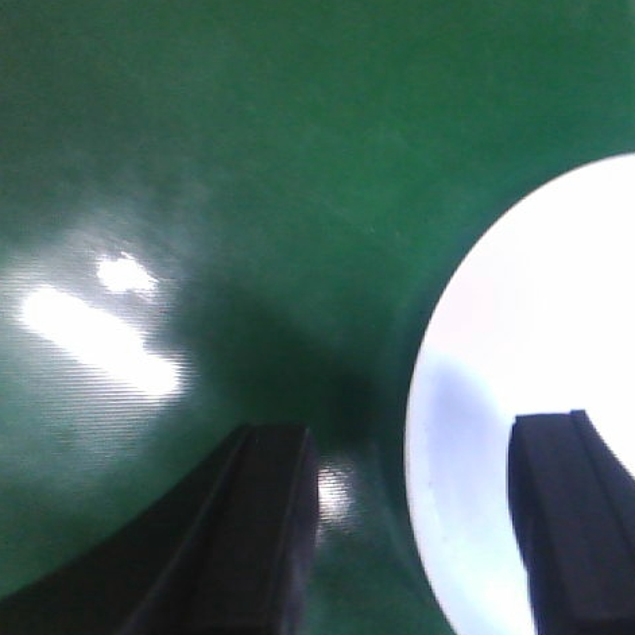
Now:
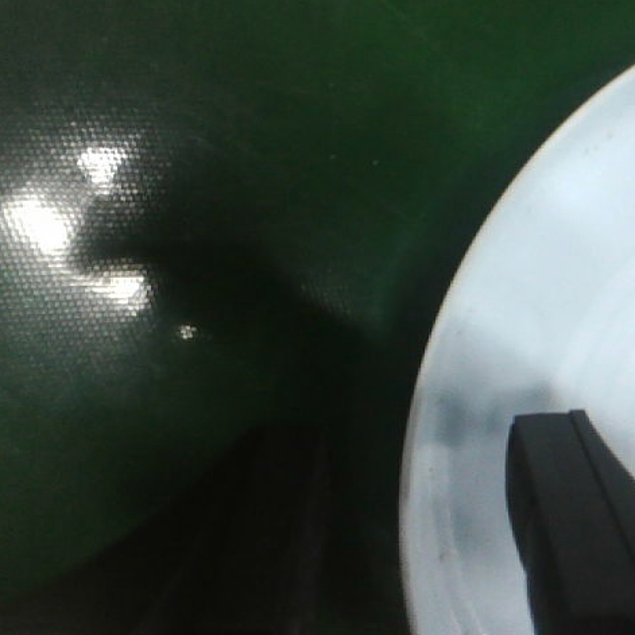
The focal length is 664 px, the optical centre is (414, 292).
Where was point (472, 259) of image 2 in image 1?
[456, 292]
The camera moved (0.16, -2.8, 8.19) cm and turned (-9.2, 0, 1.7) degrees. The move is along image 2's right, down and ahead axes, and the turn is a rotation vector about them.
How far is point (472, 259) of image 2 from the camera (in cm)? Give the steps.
In image 1: (456, 292)
Lens distortion: small
Corrected for the turn = (456, 292) rotated by (9.2, 0, -1.7) degrees = (455, 183)
Disparity in y = 183 - 259 = -76 px
Pixels from centre = 183 - 292 = -109 px
Depth = (focal length · move down - pixels from centre · move ahead) / disparity = (664 · (-2.8) - (-109) · 8.19) / (-76) = (-1859.2 - (-892.71)) / (-76) = -966.49 / (-76) = 12.7 cm
